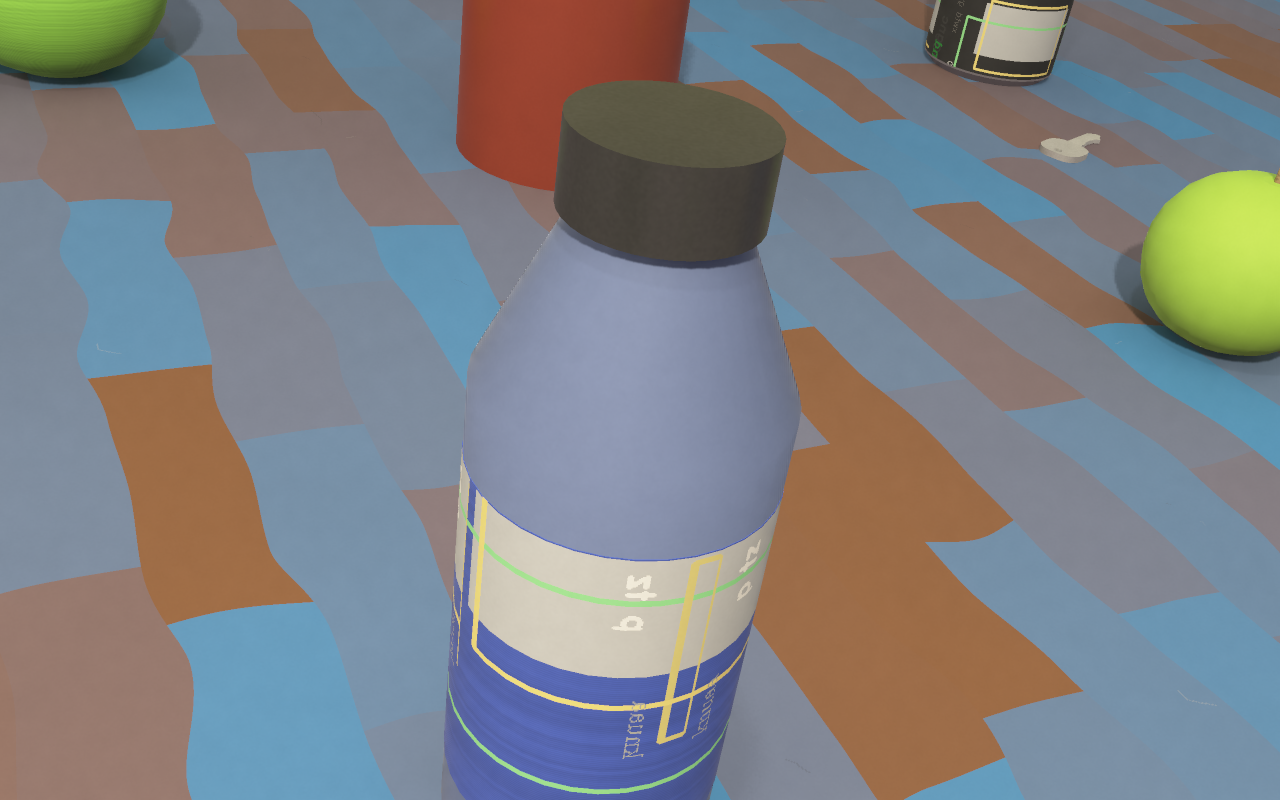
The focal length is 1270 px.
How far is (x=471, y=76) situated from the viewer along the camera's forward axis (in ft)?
1.524

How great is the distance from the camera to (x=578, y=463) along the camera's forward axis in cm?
17.1

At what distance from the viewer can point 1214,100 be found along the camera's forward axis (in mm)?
667

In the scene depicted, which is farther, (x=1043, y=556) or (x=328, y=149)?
(x=328, y=149)

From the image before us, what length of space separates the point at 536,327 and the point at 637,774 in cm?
7.8

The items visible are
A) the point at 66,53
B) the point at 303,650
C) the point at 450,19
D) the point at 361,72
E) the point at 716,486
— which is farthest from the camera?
the point at 450,19

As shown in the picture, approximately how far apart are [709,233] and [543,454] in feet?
0.123

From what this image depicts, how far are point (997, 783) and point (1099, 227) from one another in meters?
0.308

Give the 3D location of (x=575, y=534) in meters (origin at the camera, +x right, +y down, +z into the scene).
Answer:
(-0.009, 0.019, 0.177)

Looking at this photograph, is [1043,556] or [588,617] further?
[1043,556]

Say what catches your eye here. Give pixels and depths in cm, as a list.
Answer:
- bottle (622, 461): 17.0 cm

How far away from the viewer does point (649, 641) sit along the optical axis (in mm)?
188

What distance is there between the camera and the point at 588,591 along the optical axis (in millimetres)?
182

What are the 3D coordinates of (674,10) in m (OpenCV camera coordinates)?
(0.012, -0.138, 0.451)

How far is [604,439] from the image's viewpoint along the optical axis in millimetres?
170

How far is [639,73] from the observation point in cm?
45.3

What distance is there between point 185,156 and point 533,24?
5.25 inches

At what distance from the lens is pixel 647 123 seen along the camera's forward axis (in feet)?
0.549
